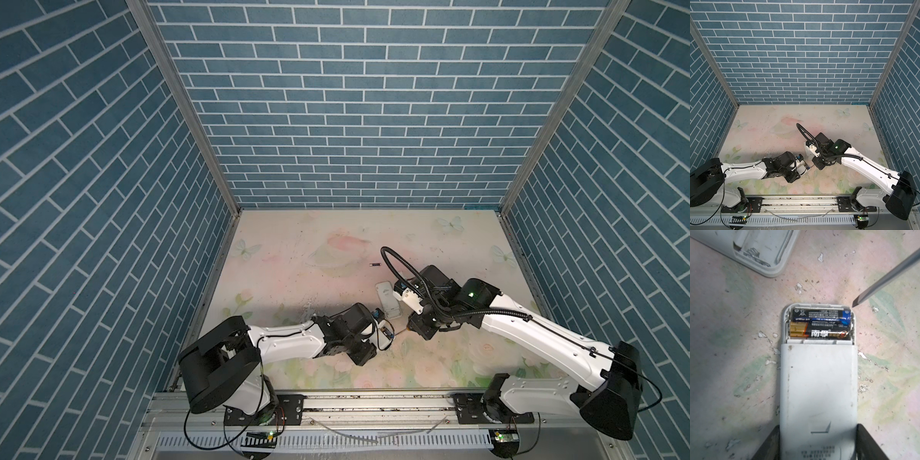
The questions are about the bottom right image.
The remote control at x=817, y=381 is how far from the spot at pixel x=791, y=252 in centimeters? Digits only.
9.5
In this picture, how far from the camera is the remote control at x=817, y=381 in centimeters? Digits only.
8.3
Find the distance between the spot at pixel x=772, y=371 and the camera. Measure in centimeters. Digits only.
10.0
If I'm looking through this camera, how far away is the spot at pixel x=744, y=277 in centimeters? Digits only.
10.4
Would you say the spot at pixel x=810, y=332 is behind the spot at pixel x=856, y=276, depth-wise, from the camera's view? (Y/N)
N.
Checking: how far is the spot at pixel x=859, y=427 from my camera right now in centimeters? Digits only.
7.9
